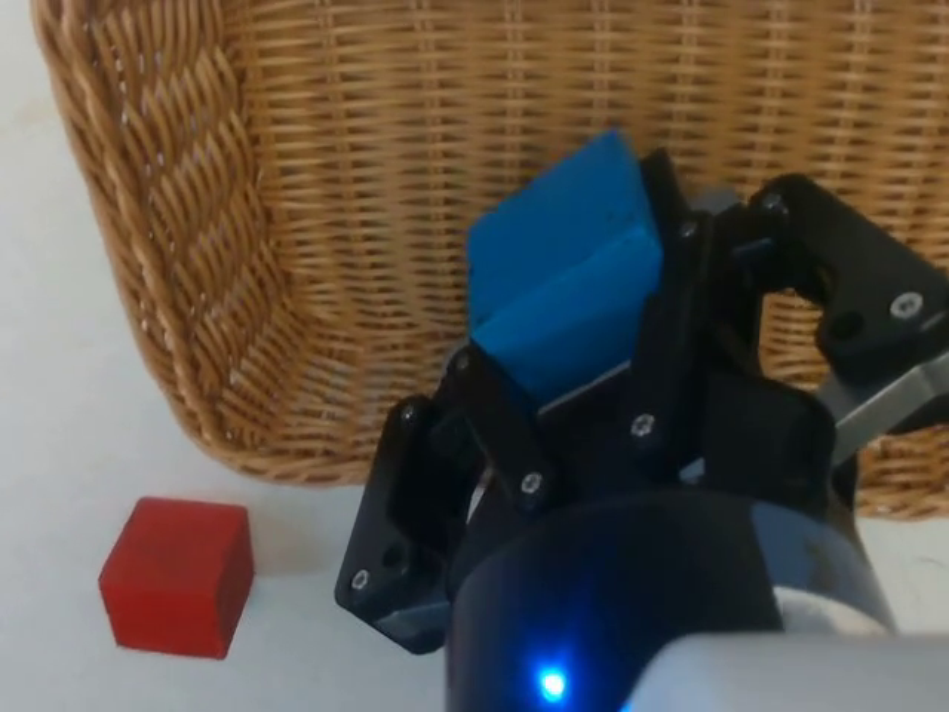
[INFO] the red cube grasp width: 2.7 in
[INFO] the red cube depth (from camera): 15.3 in
